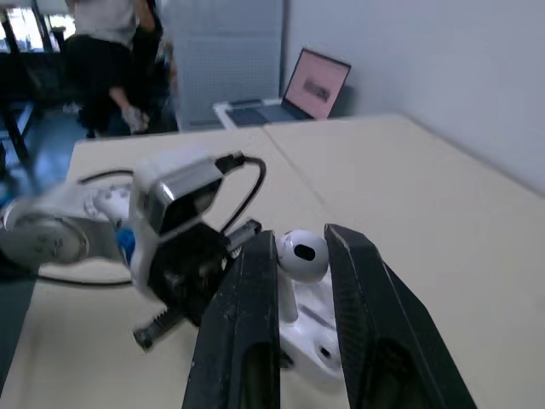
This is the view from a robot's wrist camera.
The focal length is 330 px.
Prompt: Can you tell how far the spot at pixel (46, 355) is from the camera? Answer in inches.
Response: That's 11.4 in.

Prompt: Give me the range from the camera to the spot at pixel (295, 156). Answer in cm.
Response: Its depth is about 62.5 cm.

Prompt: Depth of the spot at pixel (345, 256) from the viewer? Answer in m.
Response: The depth is 0.078 m.

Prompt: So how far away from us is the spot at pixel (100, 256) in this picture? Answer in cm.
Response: Around 27.7 cm.

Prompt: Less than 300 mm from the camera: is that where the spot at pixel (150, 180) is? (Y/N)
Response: Y

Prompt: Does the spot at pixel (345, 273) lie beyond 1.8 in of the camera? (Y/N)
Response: Y

